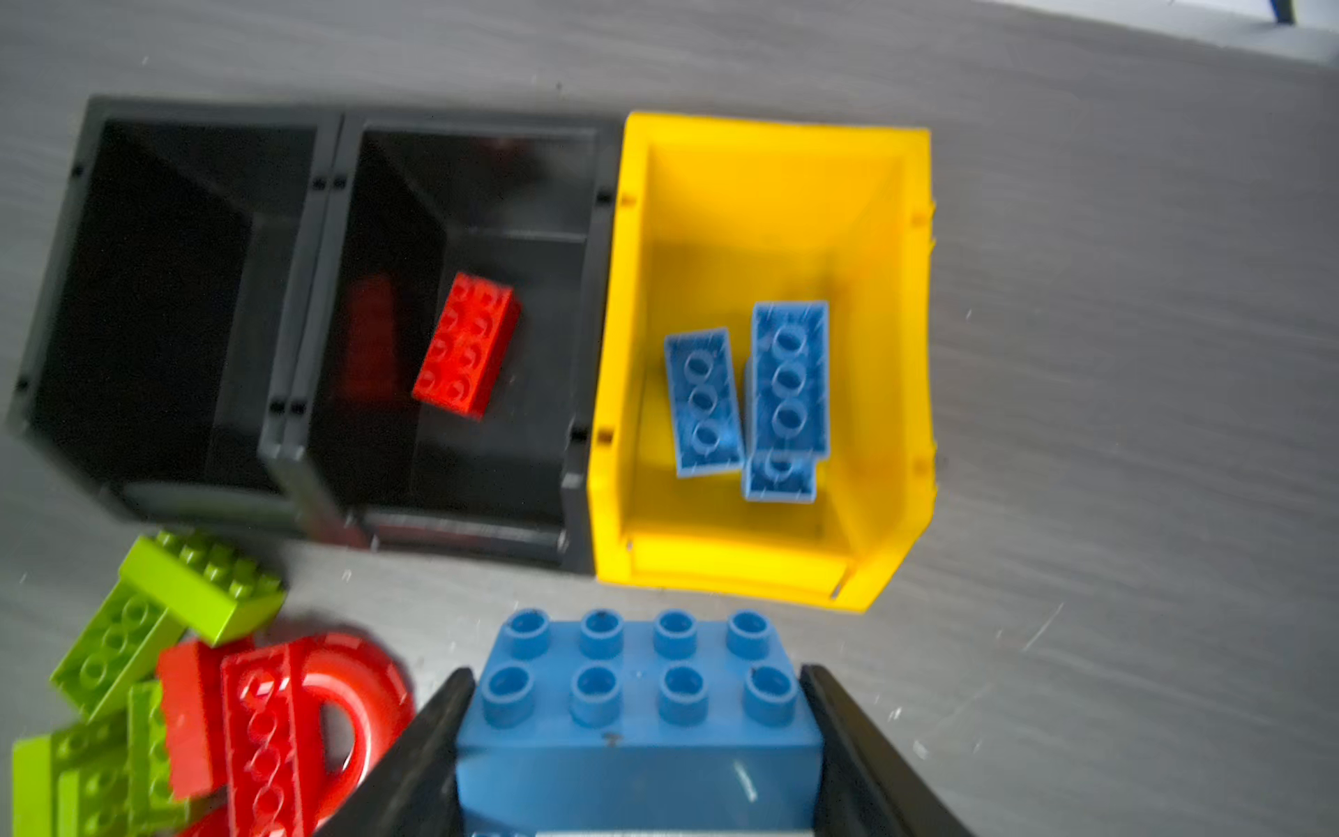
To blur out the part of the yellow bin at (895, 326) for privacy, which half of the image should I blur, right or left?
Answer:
Right.
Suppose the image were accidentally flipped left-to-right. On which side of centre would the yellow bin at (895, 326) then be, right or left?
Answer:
Left.
